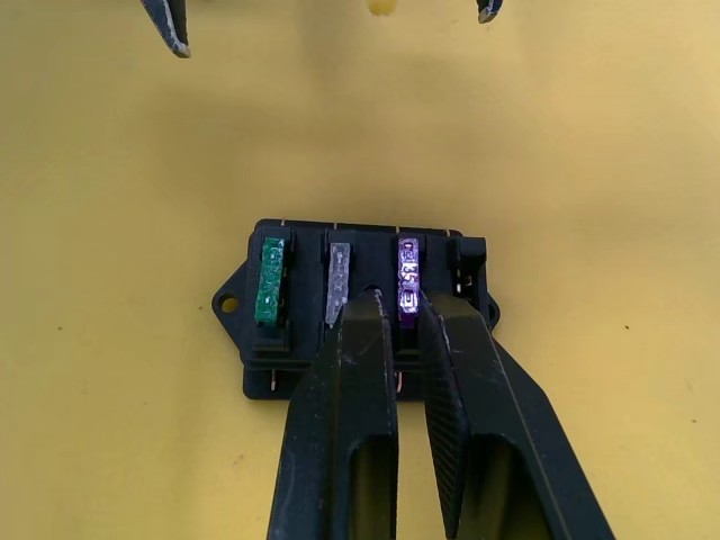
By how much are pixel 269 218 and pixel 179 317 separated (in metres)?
0.037

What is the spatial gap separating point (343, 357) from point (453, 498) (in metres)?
0.026

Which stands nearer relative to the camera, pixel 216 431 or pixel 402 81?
pixel 216 431

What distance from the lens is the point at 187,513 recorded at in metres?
0.102

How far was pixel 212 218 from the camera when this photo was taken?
127 mm

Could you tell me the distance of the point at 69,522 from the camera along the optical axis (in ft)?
0.321

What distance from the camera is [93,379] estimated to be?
109mm

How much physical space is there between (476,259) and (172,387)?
8.6 cm

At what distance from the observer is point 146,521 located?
100 millimetres

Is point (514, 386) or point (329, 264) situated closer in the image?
point (514, 386)

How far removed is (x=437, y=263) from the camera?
0.405ft

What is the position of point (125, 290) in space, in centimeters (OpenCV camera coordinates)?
(-6.3, 0.6, 11.8)

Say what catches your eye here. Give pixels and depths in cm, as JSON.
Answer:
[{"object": "purple fuse", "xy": [408, 284], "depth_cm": 11.2}]

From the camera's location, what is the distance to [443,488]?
68 millimetres

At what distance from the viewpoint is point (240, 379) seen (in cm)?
11.4

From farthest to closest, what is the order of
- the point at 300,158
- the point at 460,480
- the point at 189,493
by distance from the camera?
1. the point at 300,158
2. the point at 189,493
3. the point at 460,480

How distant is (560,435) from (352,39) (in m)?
0.145

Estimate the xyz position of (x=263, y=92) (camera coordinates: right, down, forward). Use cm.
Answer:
(-3.1, -5.8, 14.4)
